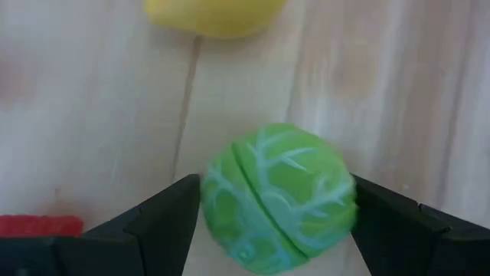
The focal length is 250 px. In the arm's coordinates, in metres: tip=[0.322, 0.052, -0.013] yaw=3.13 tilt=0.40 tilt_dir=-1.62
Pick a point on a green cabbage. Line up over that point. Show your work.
Green cabbage: at (279, 197)
Where the gripper would land: (270, 182)
Offset right in the image ≈ -0.002 m
Offset up in the image ≈ 0.000 m
Image right, in the arm's axes = (cos(yaw), sin(yaw)) = (cos(3.13), sin(3.13)) = (-1.000, 0.012)
Image up, in the arm's axes = (-sin(yaw), cos(yaw)) = (-0.012, -1.000)
Move = offset right × image right + offset up × image up = -0.002 × (-1.000, 0.012) + 0.000 × (-0.012, -1.000) = (0.002, 0.000) m
Target = tip + move = (0.322, 0.052) + (0.002, 0.000) = (0.324, 0.052) m
Distance to move = √(0.002² + 0.000²) = 0.002 m
Lined up already (within 0.02 m)? 0.002 < 0.02, so yes
